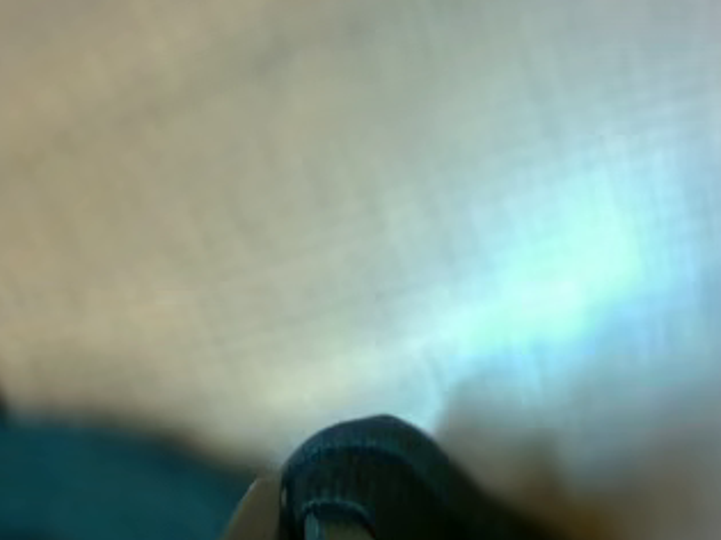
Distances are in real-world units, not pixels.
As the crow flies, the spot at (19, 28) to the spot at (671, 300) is 222 mm.
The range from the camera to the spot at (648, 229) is 173 mm.
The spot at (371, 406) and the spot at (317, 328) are 24 mm apart.
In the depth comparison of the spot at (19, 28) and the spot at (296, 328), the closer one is the spot at (296, 328).
